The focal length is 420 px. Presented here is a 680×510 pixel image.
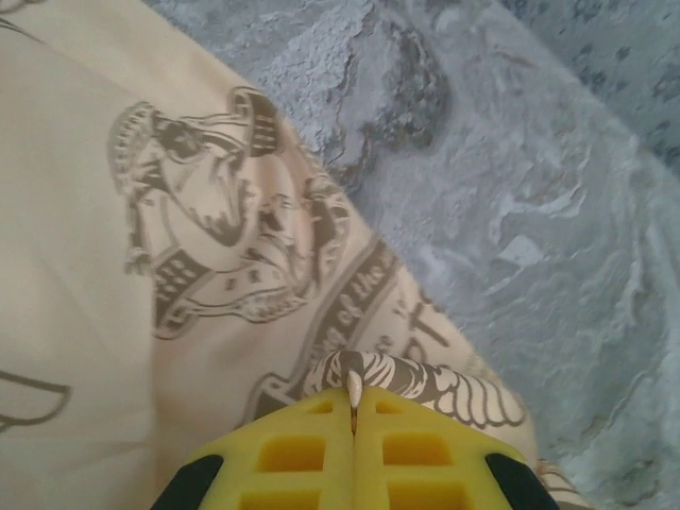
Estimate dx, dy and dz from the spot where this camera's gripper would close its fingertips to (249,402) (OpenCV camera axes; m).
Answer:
(-0.034, 0.015, 0.049)

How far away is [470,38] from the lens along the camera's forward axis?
317 millimetres

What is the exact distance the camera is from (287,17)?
0.24 metres

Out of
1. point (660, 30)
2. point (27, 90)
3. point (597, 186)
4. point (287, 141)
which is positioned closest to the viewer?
point (27, 90)

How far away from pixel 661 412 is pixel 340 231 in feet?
0.75

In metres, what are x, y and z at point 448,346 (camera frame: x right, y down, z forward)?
(0.045, 0.040, 0.181)

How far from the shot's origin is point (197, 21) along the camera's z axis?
0.680ft

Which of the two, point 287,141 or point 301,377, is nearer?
point 301,377

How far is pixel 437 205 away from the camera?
0.23m

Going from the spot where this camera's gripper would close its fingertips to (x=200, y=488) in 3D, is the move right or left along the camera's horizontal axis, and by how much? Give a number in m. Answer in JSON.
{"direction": "left", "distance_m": 0.021}

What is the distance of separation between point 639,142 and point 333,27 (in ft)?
1.00

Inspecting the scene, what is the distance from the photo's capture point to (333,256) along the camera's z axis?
173mm

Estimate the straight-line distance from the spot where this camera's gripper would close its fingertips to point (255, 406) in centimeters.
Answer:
6.0

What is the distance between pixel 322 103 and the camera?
0.22m

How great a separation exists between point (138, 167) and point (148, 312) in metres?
0.05

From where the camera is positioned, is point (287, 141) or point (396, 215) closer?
point (287, 141)

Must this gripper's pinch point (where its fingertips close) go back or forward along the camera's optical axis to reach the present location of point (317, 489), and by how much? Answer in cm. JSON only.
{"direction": "back", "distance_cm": 3.6}

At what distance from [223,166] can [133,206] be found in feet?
0.13

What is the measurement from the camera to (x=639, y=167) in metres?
0.36

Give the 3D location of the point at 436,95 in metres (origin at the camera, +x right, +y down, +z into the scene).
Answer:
(0.059, -0.104, 0.270)

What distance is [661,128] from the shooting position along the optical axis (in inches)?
17.22

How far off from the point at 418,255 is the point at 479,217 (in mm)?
57

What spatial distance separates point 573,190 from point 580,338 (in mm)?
114

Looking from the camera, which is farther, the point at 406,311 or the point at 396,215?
the point at 396,215

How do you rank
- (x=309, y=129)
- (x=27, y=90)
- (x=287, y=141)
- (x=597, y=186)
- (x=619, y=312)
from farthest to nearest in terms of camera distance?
(x=597, y=186), (x=619, y=312), (x=309, y=129), (x=287, y=141), (x=27, y=90)

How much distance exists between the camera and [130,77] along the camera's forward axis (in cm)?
16.8

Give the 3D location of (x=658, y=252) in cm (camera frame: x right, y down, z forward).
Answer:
(24.1, -0.3, 31.7)
